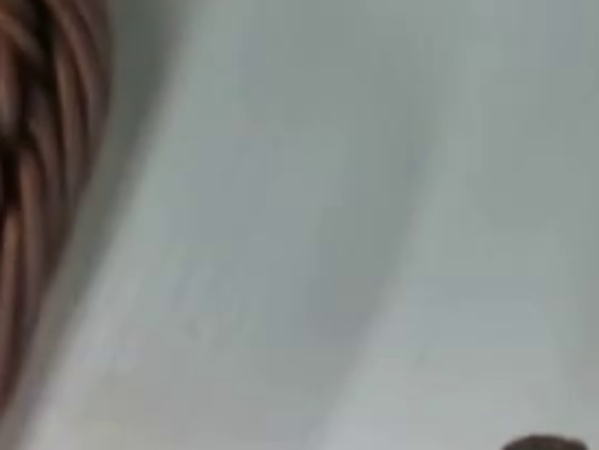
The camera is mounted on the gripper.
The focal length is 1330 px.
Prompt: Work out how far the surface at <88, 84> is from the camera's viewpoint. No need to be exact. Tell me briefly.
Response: Around 0.18 m.

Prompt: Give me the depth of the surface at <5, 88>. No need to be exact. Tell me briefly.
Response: Roughly 0.18 m from the viewpoint.

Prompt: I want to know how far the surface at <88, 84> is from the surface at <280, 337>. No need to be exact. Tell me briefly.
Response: Approximately 0.08 m.

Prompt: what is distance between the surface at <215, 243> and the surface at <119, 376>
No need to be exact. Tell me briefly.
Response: Close to 0.03 m.

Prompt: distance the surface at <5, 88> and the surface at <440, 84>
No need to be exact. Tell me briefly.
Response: It comes to 0.09 m.

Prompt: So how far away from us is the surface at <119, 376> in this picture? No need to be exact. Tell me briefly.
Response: 0.24 m from the camera.

